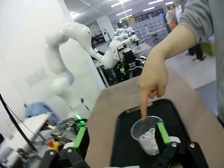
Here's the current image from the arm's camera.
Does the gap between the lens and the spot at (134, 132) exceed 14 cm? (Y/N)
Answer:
Y
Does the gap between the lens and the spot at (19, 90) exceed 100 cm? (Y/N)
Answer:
Y
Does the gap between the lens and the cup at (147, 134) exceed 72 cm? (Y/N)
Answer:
N
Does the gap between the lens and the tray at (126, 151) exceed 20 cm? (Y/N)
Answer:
Y
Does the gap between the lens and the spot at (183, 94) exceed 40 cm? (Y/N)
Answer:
Y
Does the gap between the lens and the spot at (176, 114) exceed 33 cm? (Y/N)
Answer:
Y
